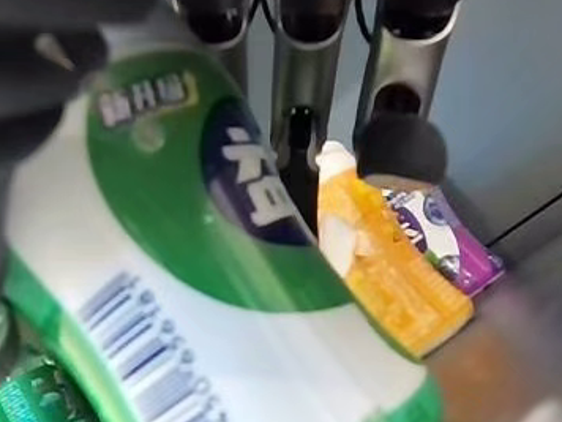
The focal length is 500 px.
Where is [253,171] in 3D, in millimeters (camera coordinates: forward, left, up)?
(80, 4, 6)

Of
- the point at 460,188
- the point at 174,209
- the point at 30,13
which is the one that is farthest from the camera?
the point at 460,188

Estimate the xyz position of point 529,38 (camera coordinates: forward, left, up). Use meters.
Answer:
(0.320, -0.151, 0.105)

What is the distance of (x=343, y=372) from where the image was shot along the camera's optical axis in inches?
2.85

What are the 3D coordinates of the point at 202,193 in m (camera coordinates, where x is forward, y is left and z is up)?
(0.076, 0.012, 0.003)

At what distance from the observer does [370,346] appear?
77 millimetres

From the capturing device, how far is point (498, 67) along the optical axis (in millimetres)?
329

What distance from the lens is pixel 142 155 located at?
0.076 m

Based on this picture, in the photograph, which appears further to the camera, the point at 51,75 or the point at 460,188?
the point at 460,188

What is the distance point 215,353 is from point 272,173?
0.030 meters

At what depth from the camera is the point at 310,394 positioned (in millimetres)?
70

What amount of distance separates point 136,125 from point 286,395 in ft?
0.151

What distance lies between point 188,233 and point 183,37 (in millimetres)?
33

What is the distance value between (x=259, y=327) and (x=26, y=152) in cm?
4.0

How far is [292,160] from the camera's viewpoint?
13.5 centimetres

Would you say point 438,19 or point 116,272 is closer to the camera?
point 116,272

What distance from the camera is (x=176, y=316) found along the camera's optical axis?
0.071m

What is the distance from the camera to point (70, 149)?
0.243 feet

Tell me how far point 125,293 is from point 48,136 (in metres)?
0.024

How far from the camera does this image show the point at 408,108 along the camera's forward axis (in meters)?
0.119

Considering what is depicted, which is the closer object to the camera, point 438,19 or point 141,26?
point 141,26

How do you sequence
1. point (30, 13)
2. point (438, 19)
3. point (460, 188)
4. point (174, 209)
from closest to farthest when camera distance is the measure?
point (30, 13) → point (174, 209) → point (438, 19) → point (460, 188)

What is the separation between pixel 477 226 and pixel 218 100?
0.301 metres
